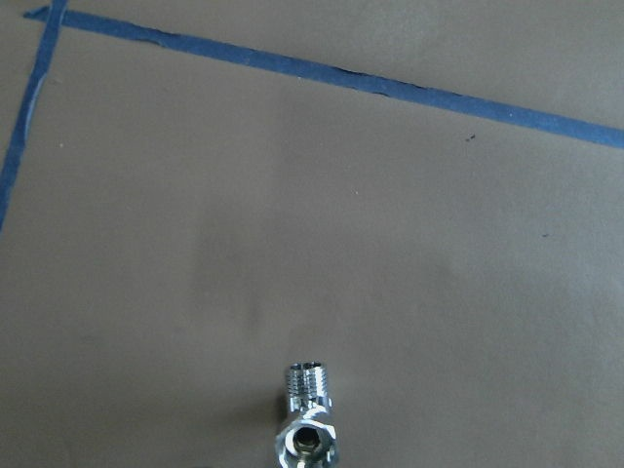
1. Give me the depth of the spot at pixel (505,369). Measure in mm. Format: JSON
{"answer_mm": 238}
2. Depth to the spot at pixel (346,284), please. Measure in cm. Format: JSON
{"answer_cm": 24.3}
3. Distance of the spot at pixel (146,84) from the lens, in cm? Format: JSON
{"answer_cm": 25.2}
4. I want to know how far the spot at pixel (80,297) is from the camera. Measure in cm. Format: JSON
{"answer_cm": 24.7}
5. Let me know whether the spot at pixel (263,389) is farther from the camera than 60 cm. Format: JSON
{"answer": false}
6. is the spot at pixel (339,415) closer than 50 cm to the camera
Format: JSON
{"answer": true}
